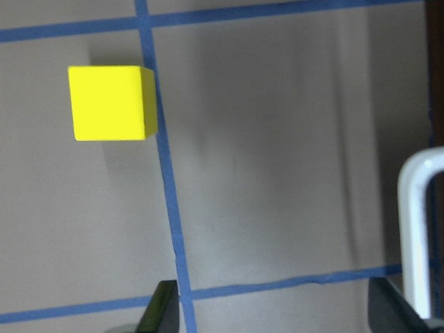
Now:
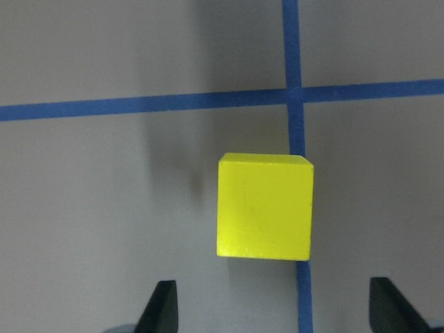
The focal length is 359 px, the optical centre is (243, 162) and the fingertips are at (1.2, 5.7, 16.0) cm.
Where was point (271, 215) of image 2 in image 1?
[111, 107]
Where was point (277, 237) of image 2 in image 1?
[117, 123]
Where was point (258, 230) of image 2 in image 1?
[102, 119]
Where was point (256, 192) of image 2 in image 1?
[98, 90]
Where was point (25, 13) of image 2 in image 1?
out of view
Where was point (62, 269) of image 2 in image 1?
out of view
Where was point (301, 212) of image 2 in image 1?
[132, 103]
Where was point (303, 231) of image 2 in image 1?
[136, 117]
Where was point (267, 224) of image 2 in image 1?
[109, 113]
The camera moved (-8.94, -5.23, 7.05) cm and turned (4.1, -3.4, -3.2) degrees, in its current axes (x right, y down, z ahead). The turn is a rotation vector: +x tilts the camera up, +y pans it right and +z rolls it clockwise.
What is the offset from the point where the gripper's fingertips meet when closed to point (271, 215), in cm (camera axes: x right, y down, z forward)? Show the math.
In image 1: (111, 107)
Lens distortion: small
Without the rotation = (111, 107) rotated by (-4.1, 3.4, 3.2) degrees = (138, 127)
Disparity in x = 138 − 271 = -133 px
Pixels from centre = 138 − 243 = -105 px
Depth = (focal length × move right − pixels from centre × move ahead) / disparity = (359 × (-8.94) − (-105) × 7.05) / (-133) = (-3209.46 − (-740.25)) / (-133) = -2469.21 / (-133) = 18.6 cm
Right of the camera = (x − centre x) × depth / focal length = (271 − 243) × 18.6 / 359 = 1.5 cm
Down from the camera = (y − centre y) × depth / focal length = (215 − 162) × 18.6 / 359 = 2.7 cm
From the fingertips = (right, down, depth) − fingertips = (1.5, 2.7, 18.6) − (1.2, 5.7, 16.0) = (0.3, -3.0, 2.6) cm
Between the fingers? no
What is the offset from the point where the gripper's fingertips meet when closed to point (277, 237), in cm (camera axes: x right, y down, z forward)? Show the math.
In image 1: (117, 123)
Lens distortion: small
Without the rotation = (117, 123) rotated by (-4.1, 3.4, 3.2) degrees = (143, 143)
Disparity in x = 143 − 277 = -134 px
Pixels from centre = 143 − 243 = -100 px
Depth = (focal length × move right − pixels from centre × move ahead) / disparity = (359 × (-8.94) − (-100) × 7.05) / (-134) = (-3209.46 − (-705)) / (-134) = -2504.46 / (-134) = 18.7 cm
Right of the camera = (x − centre x) × depth / focal length = (277 − 243) × 18.7 / 359 = 1.8 cm
Down from the camera = (y − centre y) × depth / focal length = (237 − 162) × 18.7 / 359 = 3.9 cm
From the fingertips = (right, down, depth) − fingertips = (1.8, 3.9, 18.7) − (1.2, 5.7, 16.0) = (0.6, -1.8, 2.7) cm
Between the fingers? no
